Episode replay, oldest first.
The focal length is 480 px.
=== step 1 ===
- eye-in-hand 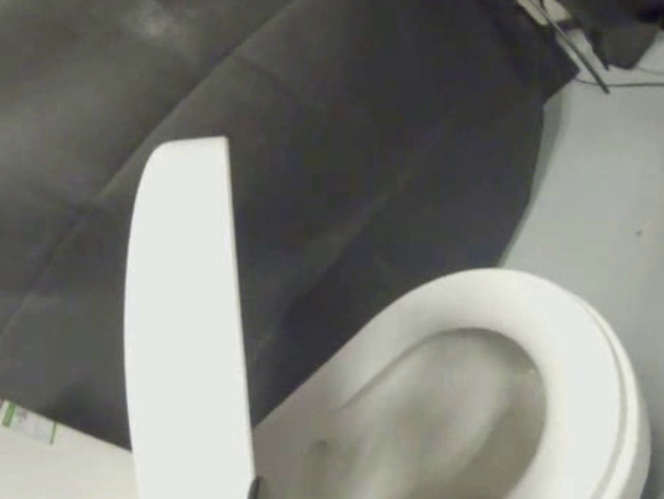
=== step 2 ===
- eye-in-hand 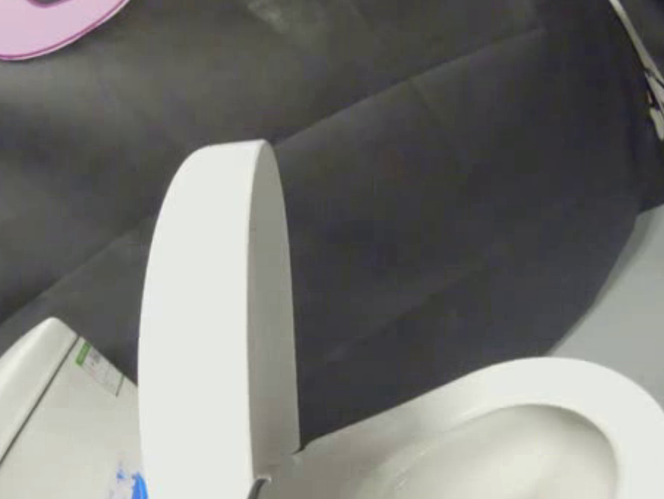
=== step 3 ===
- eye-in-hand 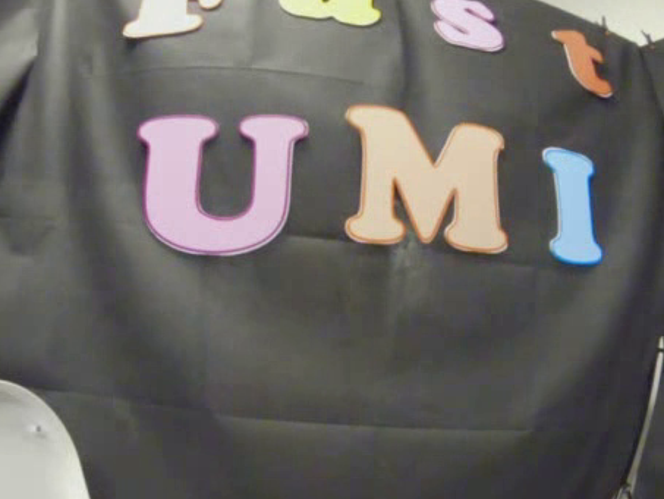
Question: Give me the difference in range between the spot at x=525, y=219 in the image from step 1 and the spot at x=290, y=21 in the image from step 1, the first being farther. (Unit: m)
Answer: 0.296

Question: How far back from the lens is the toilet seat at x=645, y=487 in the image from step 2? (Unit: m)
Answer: 0.266

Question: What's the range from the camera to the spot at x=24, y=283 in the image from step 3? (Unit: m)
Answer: 0.766

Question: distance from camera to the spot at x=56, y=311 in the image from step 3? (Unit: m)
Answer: 0.770

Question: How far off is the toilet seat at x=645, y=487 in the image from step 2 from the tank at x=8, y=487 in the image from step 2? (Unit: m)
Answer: 0.473

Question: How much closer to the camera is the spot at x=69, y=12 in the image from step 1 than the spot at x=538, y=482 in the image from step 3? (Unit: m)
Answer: 0.300

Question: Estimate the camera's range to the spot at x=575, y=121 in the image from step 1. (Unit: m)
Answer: 1.087

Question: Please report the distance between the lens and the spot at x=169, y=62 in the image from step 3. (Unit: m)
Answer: 0.884

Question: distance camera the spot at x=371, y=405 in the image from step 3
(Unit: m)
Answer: 0.806

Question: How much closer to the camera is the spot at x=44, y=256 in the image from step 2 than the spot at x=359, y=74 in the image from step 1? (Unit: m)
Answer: 0.156

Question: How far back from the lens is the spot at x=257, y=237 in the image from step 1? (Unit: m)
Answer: 0.697

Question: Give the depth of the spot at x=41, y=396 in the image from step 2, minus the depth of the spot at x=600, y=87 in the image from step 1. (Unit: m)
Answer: -0.784

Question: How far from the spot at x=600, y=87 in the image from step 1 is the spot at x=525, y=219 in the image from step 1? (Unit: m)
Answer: 0.593

